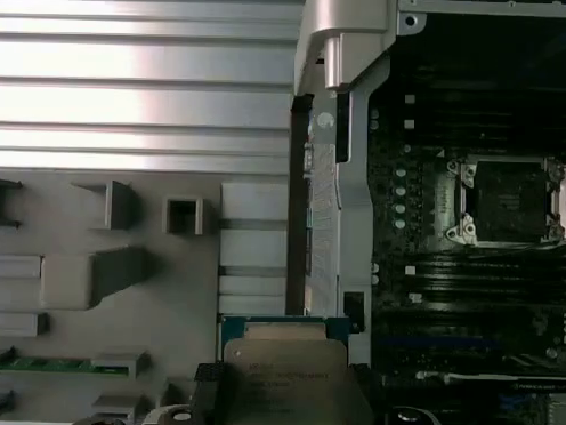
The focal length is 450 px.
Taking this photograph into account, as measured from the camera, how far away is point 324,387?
155 mm

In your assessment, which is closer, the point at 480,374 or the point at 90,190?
the point at 480,374

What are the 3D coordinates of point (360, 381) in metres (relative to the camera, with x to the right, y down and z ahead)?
(0.023, 0.051, 0.140)

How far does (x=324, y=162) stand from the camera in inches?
10.70

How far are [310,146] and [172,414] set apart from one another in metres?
0.271

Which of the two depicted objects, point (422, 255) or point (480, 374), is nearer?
point (480, 374)

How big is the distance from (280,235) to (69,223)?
0.179 metres

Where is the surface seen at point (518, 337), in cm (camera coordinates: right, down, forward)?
(19.0, 10.1, 37.7)

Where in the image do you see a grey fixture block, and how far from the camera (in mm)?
(78,290), 235 mm

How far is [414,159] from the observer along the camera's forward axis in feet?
1.232

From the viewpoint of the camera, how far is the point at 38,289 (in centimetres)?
36.7

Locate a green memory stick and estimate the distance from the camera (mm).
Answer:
[43,362], 358 mm

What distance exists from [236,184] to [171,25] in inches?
5.98

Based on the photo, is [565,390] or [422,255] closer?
[565,390]

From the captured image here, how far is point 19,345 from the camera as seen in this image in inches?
14.40

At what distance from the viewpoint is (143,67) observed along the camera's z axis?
0.387m

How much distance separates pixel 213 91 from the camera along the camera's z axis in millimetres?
390

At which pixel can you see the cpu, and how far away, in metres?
(283, 391), 0.154 metres

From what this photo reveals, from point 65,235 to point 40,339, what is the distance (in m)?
0.089

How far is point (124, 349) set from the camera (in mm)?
372
